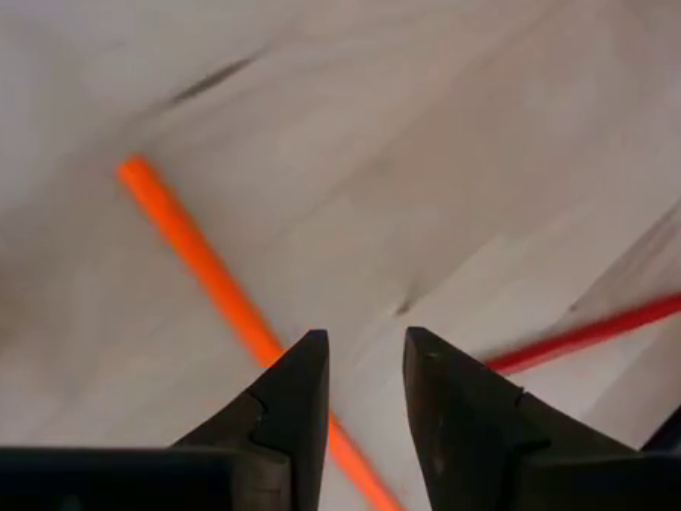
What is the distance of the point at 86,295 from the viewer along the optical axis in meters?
0.118

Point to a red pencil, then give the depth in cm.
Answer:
(622,322), 19.9 cm

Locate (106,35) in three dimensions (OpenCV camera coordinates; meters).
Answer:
(-0.054, -0.051, 0.109)

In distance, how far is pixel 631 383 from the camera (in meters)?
0.212

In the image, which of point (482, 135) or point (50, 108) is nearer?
point (50, 108)

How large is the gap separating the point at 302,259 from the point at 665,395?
0.611ft

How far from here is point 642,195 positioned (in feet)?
0.631

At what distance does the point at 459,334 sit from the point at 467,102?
0.076 metres

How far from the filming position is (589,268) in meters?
0.188

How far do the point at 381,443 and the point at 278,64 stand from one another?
123mm

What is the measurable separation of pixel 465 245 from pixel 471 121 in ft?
0.128

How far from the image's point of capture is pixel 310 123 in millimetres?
133

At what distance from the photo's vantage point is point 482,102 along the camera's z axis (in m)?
0.155

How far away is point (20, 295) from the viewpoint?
0.111 metres

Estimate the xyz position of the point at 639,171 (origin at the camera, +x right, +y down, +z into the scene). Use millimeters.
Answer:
(112, -31, 189)

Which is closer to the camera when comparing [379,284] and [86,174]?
[86,174]

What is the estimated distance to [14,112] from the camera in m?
0.105

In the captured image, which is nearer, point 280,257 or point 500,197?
point 280,257

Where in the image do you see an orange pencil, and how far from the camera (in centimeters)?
(200, 266), 12.7 centimeters
